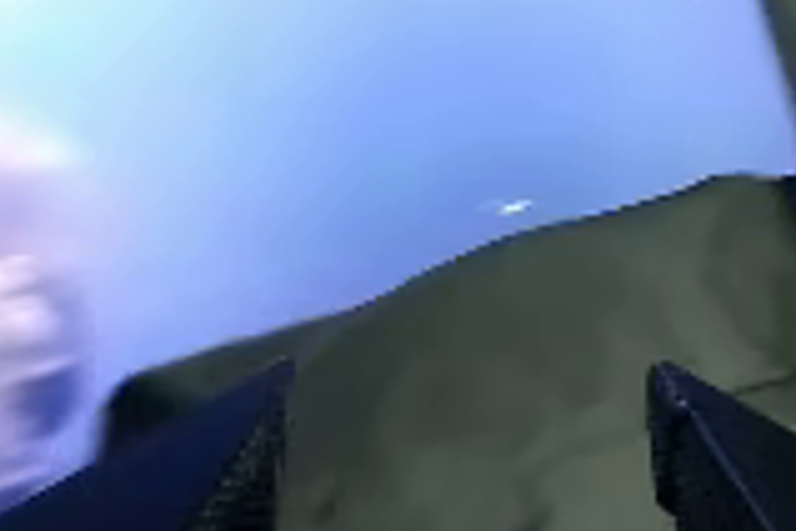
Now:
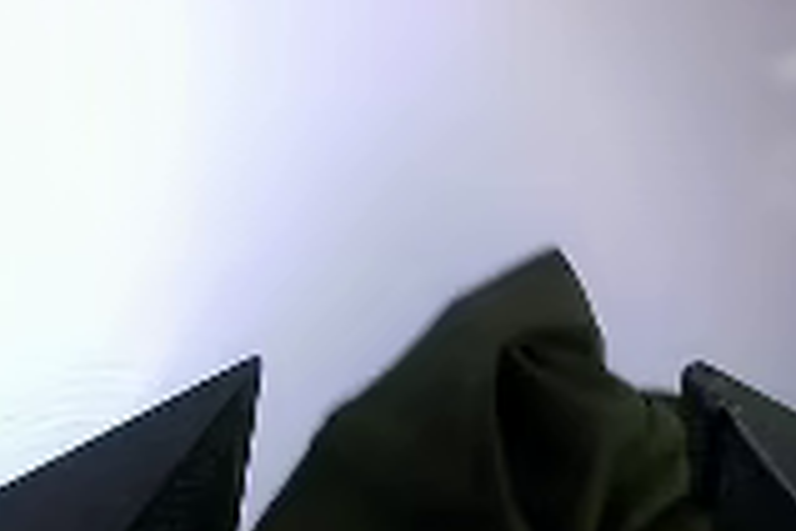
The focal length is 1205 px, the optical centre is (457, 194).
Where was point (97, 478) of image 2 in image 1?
on the gripper
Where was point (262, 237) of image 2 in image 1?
out of view
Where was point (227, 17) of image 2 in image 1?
out of view
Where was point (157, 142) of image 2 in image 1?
out of view
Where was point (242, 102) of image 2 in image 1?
out of view
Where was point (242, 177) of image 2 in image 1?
out of view
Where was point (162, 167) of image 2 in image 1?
out of view
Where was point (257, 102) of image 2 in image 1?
out of view
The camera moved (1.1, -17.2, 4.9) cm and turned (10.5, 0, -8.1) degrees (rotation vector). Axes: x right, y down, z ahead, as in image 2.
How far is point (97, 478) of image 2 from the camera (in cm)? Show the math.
Same point in image 1: it moves with the camera, so can't triangulate
Depth: about 8.2 cm
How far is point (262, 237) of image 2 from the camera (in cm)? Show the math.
Same point in image 1: out of view, so can't triangulate
Depth: about 22.5 cm
